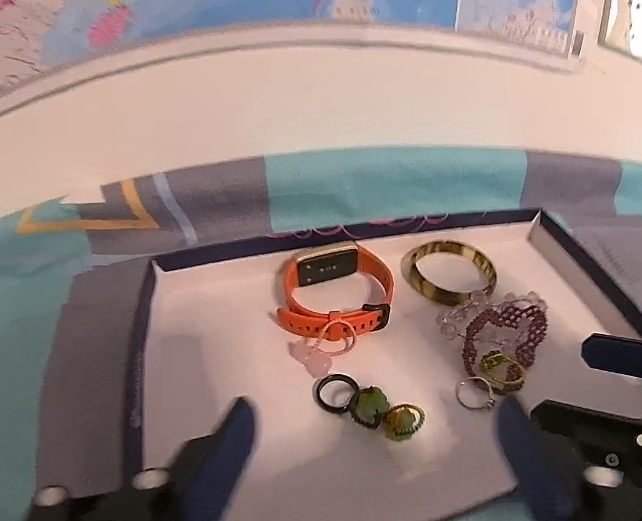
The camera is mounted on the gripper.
[request] please estimate depth for the spot at x=533, y=482
A: 3.5 centimetres
B: 7.0 centimetres
[reply] B
[request] Checking: how far is the spot at x=159, y=37 from the spot at x=566, y=170?
A: 10.1 centimetres
B: 20.5 centimetres
C: 41.4 centimetres
D: 5.0 centimetres
[reply] C
[request] Which is at less depth: the spot at x=219, y=159 or the spot at x=159, y=37?
A: the spot at x=159, y=37
B: the spot at x=219, y=159
[reply] A
[request] So how far is the spot at x=455, y=332 from the spot at x=397, y=282?
A: 5.7 centimetres
B: 9.7 centimetres
[reply] A
[request] Checking: how far is the spot at x=219, y=159 from the spot at x=142, y=139?
A: 13.4 centimetres
B: 25.9 centimetres
C: 7.0 centimetres
D: 49.9 centimetres
[reply] C
